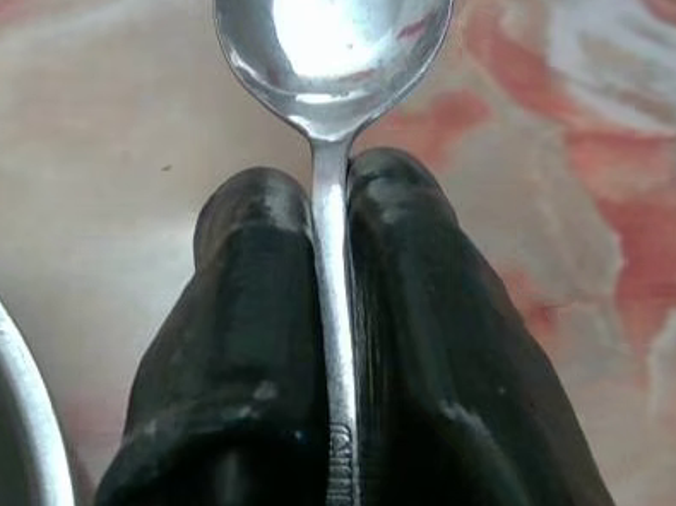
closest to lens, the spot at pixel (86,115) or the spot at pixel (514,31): spot at pixel (86,115)
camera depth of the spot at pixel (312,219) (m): 0.099
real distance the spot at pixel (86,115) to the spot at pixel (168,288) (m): 0.068
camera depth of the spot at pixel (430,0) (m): 0.119
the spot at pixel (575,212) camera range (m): 0.202
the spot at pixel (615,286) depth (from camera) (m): 0.187
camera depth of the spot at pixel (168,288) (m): 0.164
